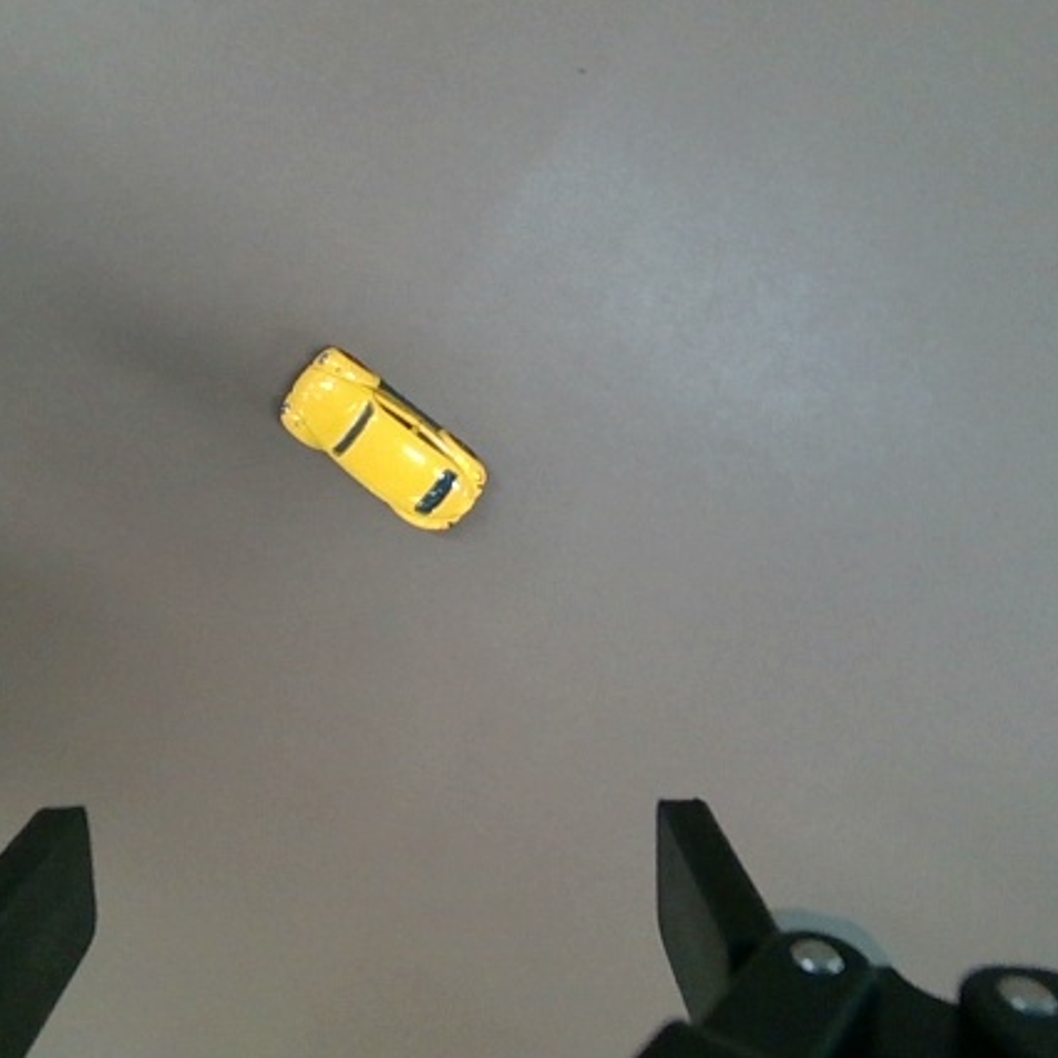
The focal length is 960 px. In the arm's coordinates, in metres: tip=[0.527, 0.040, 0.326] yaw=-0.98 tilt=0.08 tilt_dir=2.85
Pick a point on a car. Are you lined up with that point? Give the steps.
Car: at (386, 443)
Spot straight below the gripper: (452, 487)
Gap right in the image: about -0.030 m
Gap up in the image: about 0.022 m
Image right, in the arm's axes = (cos(yaw), sin(yaw)) = (cos(-0.98), sin(-0.98)) = (0.557, -0.830)
Image up, in the arm's axes = (-sin(yaw), cos(yaw)) = (0.830, 0.557)
Move = gap right * image right + gap up * image up = -0.030 * (0.557, -0.830) + 0.022 * (0.830, 0.557) = (0.002, 0.037) m
Target = tip + move = (0.527, 0.040) + (0.002, 0.037) = (0.529, 0.077) m
Length of the move = sqrt(0.002^2 + 0.037^2) = 0.037 m
Lined up (within 0.02 m)? 0.037 >= 0.02, so no
